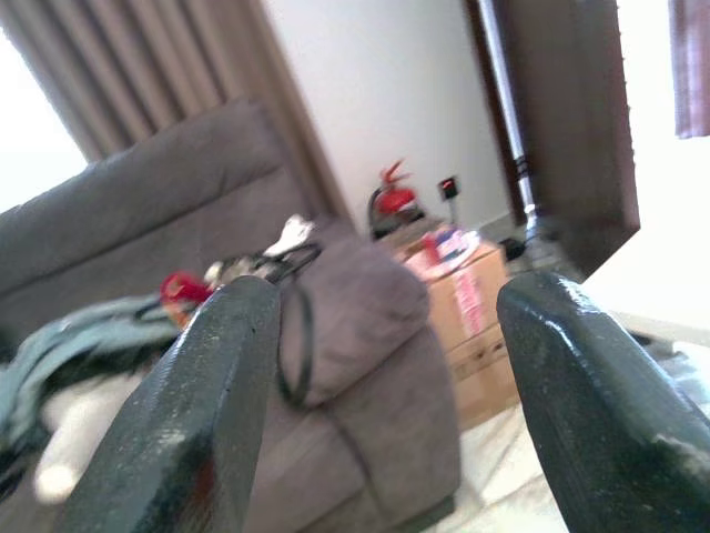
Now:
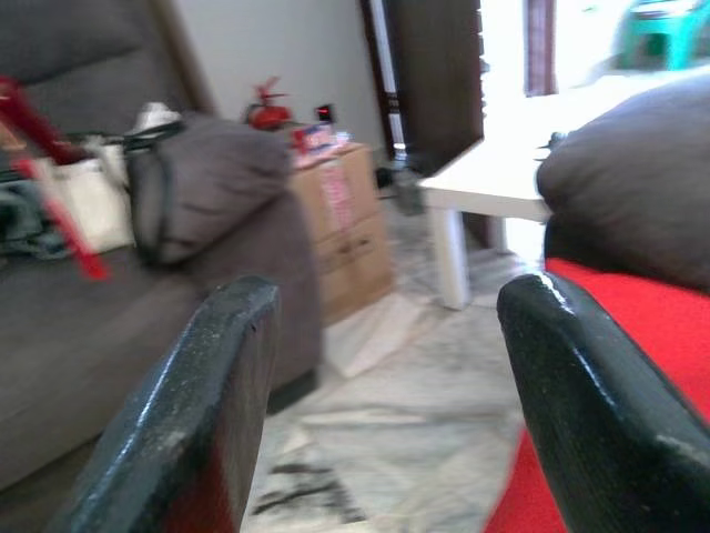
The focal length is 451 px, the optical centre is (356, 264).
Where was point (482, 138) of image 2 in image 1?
[637, 229]
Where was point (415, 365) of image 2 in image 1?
hidden
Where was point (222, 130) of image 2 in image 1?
[360, 263]
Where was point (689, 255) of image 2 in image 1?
out of view
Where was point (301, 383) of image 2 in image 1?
[437, 508]
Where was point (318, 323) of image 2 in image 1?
[456, 451]
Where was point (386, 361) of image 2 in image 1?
[530, 487]
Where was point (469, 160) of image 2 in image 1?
[622, 264]
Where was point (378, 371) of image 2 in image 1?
[522, 499]
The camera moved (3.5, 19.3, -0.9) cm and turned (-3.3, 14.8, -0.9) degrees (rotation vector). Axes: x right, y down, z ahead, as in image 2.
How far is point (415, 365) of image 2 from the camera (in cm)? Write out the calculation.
Same point in image 1: hidden, so can't triangulate
Depth ≈ 100.5 cm
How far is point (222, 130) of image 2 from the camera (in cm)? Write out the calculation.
Same point in image 1: (360, 263)
Lens distortion: small
Without the rotation = (360, 263) rotated by (3.3, -14.8, 0.9) degrees = (241, 236)
Disparity in y = 236 - 130 = 106 px
Pixels from centre = 236 - 264 = -28 px
Depth = (focal length · move down - pixels from centre · move ahead) / disparity = (451 · 19.3 - (-28) · (-0.9)) / 106 = (8704.3 - 25.2) / 106 = 8679.1 / 106 = 81.9 cm
